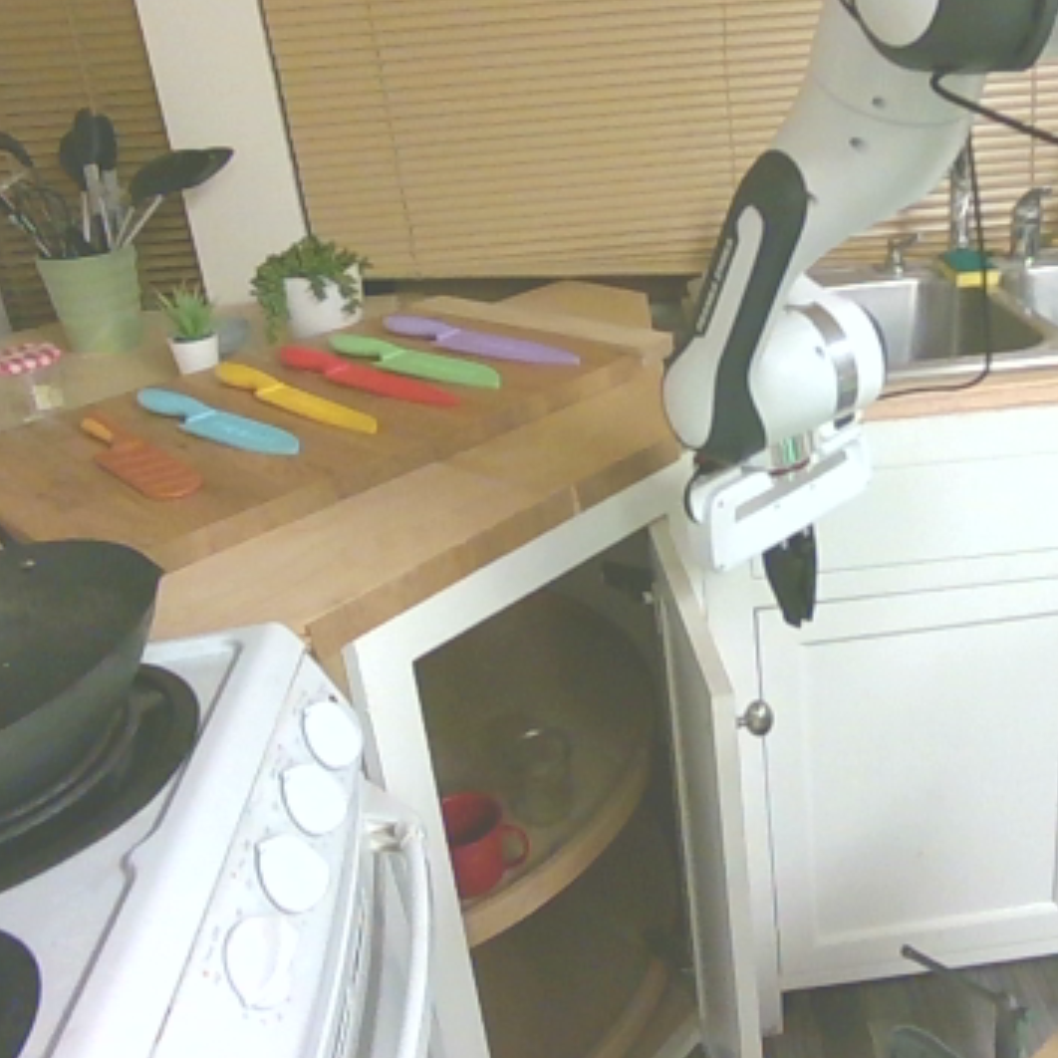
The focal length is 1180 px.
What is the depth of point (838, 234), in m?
0.757
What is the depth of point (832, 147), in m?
0.728
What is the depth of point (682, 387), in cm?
86.2
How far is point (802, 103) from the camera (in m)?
0.747
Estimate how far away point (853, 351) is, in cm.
88.9
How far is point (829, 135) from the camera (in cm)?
72.7
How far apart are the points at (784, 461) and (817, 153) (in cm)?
32.8
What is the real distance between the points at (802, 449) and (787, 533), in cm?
8.8
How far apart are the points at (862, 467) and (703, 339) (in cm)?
30.6
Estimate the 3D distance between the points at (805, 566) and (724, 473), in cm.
13.7
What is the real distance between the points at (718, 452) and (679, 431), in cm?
3.6
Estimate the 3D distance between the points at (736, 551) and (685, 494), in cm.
7.1
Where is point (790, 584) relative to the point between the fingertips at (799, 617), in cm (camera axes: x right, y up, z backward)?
-1.1, 3.5, 3.3
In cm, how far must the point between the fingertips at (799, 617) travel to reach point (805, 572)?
5.0
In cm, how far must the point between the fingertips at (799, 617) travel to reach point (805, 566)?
5.6
